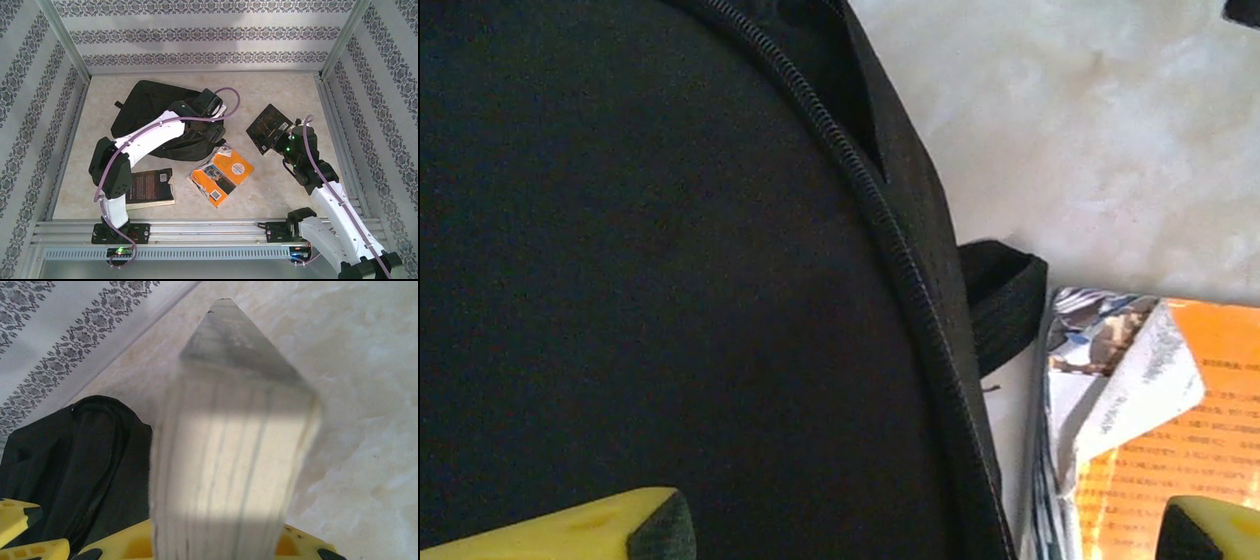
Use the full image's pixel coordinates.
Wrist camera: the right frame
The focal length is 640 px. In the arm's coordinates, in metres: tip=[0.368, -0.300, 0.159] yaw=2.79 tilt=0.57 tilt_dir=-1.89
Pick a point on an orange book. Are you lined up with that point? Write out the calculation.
Orange book: pixel (1252, 433)
Going straight down, the gripper lands at: (931, 428)
Gap right in the image ≈ 0.116 m
Gap up in the image ≈ -0.001 m
Image right, in the arm's axes = (cos(yaw), sin(yaw)) = (cos(2.79), sin(2.79)) = (-0.939, 0.344)
Image up, in the arm's axes = (-sin(yaw), cos(yaw)) = (-0.344, -0.939)
Move = gap right × image right + gap up × image up = 0.116 × (-0.939, 0.344) + (-0.001) × (-0.344, -0.939) = (-0.109, 0.041) m
New position = tip + move = (0.368, -0.300) + (-0.109, 0.041) = (0.259, -0.259) m
Distance to move = √((-0.109)² + 0.041²) = 0.116 m
Lined up (within 0.02 m)? 0.116 ≥ 0.02, so no
